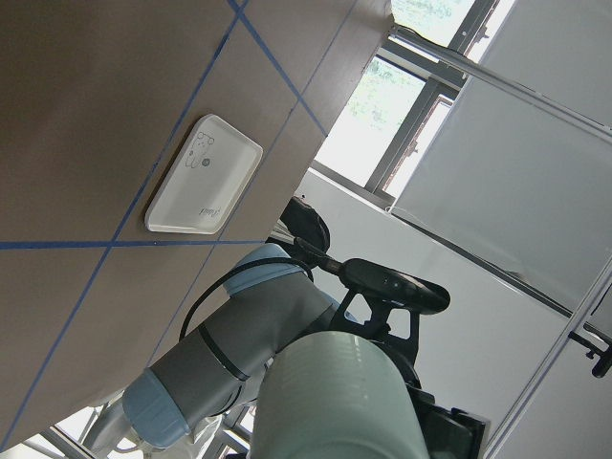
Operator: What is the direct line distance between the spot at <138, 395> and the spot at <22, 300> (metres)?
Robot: 0.27 metres.
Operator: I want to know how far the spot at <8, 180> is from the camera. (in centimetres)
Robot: 46 centimetres.
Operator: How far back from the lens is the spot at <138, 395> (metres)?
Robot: 0.43 metres.
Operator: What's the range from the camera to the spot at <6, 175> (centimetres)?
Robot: 45 centimetres.
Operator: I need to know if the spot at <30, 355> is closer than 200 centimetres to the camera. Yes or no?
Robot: Yes.
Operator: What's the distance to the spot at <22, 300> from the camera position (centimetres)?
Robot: 58 centimetres.
